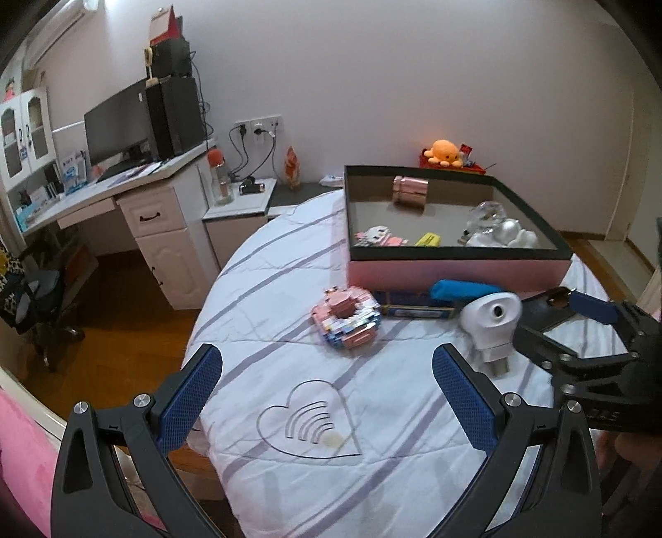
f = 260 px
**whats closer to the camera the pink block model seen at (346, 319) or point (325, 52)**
Going with the pink block model seen at (346, 319).

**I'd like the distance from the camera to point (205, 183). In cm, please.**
About 101.0 cm from the camera.

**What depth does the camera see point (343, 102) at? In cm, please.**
It's about 104.8 cm away.

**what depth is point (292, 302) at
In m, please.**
Depth: 0.234 m.

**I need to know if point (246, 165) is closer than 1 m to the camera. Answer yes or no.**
no

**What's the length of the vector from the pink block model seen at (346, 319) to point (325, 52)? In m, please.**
Approximately 1.268 m.

